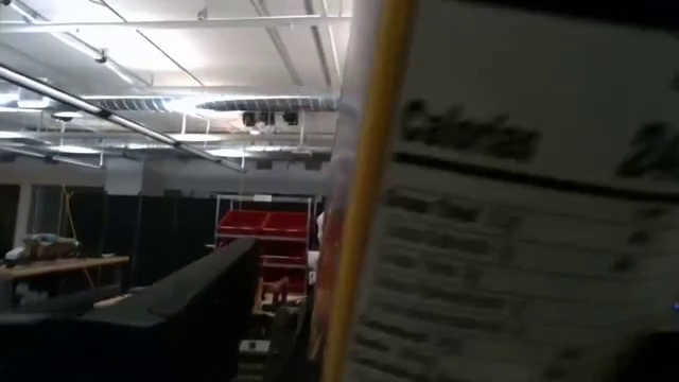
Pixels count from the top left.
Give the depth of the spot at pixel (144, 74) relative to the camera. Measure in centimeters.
388.6 cm
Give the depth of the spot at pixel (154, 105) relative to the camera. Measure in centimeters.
405.1 cm
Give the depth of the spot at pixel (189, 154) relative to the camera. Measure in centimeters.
511.6 cm
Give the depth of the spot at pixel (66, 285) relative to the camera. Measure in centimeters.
333.2 cm
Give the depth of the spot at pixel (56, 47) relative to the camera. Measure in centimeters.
337.2 cm
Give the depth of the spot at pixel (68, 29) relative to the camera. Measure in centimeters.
298.7 cm
